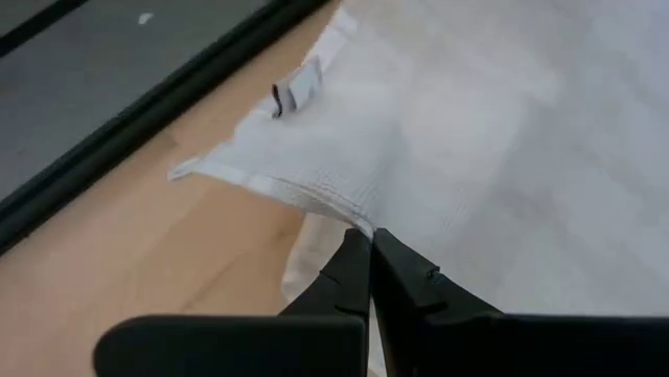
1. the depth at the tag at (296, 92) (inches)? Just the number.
6
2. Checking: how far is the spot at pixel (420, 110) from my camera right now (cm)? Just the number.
25
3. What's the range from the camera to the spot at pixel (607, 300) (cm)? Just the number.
23
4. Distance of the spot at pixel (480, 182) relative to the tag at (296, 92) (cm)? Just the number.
16
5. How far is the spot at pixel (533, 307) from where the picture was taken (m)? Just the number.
0.23
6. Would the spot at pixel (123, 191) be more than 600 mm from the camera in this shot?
No
